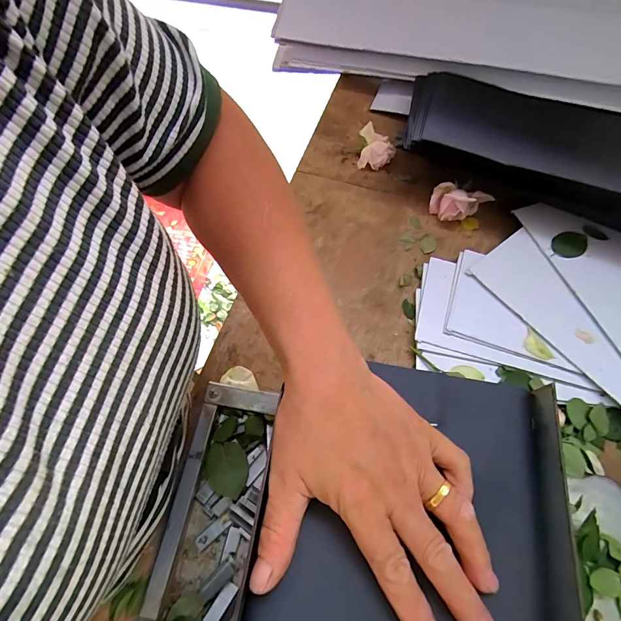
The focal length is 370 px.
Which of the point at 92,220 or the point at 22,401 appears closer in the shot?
the point at 22,401

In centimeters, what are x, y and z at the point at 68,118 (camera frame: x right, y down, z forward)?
(-10.5, -8.3, 16.2)

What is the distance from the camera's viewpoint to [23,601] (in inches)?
5.30

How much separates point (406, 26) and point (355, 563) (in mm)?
955

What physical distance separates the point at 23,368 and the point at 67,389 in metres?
0.019

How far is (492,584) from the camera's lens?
20.2 centimetres

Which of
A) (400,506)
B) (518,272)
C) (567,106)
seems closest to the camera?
(400,506)

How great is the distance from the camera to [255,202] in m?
0.248

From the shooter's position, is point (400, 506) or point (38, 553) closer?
point (38, 553)

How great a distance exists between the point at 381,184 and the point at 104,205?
1.480 ft

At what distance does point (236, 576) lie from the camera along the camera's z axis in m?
0.332

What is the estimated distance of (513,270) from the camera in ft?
1.491

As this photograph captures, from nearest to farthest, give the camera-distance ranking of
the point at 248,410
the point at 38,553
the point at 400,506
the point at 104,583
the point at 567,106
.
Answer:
the point at 38,553 → the point at 104,583 → the point at 400,506 → the point at 248,410 → the point at 567,106

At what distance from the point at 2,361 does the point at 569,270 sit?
53.7cm

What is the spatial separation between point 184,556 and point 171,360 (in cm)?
23.6

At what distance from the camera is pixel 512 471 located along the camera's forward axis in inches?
9.27

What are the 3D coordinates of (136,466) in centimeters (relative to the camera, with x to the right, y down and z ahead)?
(-8.7, 7.8, 18.6)

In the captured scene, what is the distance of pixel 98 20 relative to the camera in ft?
0.574

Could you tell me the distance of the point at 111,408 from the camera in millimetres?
173

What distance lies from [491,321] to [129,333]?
39.0 cm

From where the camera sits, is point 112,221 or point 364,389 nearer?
point 112,221

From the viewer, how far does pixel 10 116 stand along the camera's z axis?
0.145m

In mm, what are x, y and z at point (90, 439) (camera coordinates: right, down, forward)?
(-96, 56, 163)
